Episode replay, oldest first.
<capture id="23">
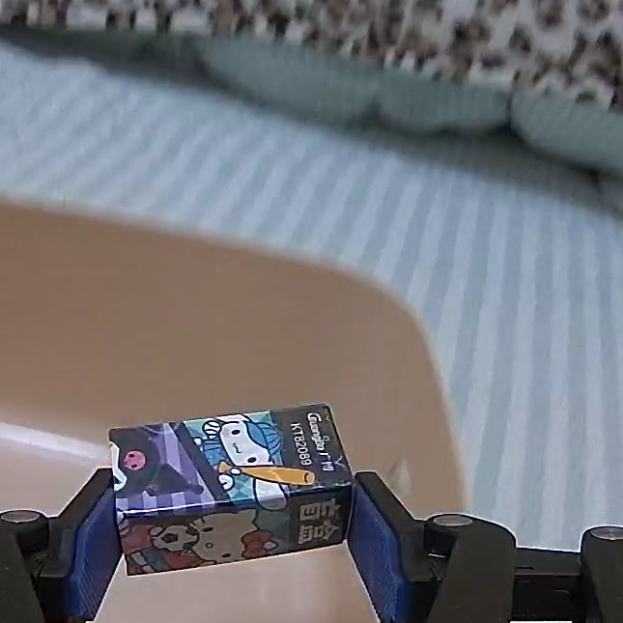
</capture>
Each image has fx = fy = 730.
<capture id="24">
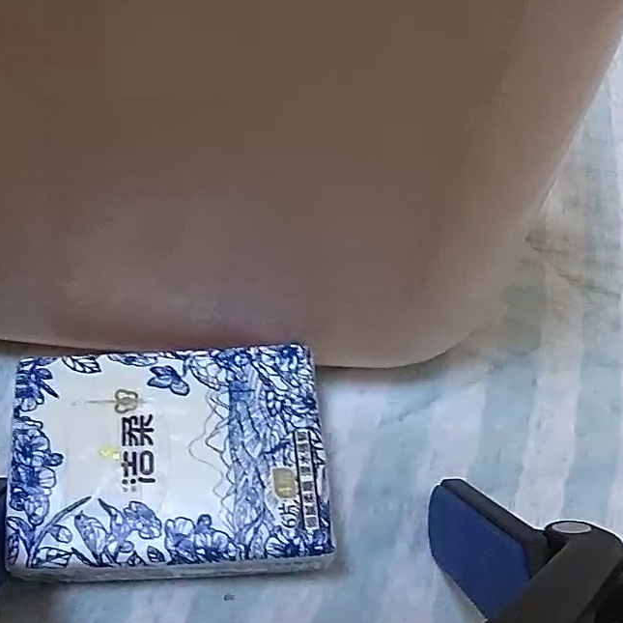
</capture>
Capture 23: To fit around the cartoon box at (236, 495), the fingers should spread 1 inch.
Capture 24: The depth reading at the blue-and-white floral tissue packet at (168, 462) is 5 inches.
